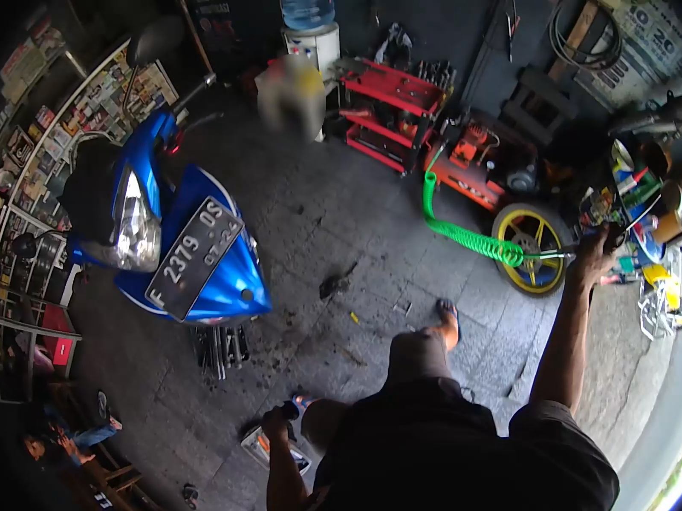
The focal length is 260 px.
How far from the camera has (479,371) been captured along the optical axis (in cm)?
116.0

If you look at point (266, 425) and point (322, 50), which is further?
point (322, 50)

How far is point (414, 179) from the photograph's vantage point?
1449 millimetres

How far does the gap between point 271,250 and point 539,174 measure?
59.21 inches

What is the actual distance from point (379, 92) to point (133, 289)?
4.197 ft

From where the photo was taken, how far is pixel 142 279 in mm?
444

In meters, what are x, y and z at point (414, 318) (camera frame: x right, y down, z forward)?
(0.369, 0.320, 1.275)

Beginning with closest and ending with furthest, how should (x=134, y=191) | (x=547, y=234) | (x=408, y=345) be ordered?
(x=134, y=191)
(x=408, y=345)
(x=547, y=234)

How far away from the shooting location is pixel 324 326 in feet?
4.202

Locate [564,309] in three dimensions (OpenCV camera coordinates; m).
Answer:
(0.369, 0.091, 0.312)

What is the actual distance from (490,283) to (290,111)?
1569 millimetres

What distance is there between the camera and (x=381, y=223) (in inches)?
56.31

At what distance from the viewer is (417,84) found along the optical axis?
109.9 cm

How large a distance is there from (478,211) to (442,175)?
0.952ft

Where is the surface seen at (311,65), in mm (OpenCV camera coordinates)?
(-177, -1020, 1137)

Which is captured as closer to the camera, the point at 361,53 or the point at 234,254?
the point at 234,254

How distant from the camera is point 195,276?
503 mm

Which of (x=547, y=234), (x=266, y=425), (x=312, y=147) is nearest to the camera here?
(x=266, y=425)

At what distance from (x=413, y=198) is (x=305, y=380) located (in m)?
1.157

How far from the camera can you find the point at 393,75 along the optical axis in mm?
1105

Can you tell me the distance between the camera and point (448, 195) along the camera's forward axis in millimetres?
1394

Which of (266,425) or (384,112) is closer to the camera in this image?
(266,425)

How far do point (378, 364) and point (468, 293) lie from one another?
0.613 m
